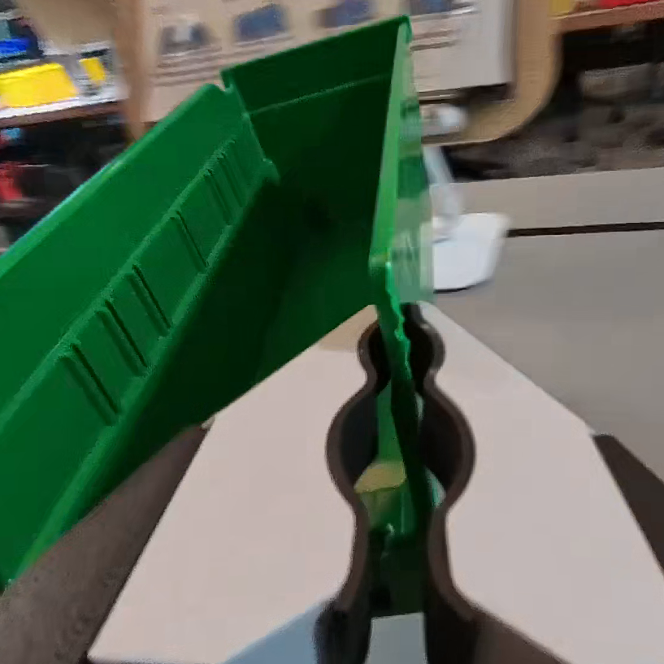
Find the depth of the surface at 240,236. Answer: Around 30.6 centimeters
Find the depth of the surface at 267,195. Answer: Around 35.5 centimeters
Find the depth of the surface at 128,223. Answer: Around 22.5 centimeters
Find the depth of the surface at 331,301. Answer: Around 31.1 centimeters
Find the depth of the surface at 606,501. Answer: Around 7.8 centimeters
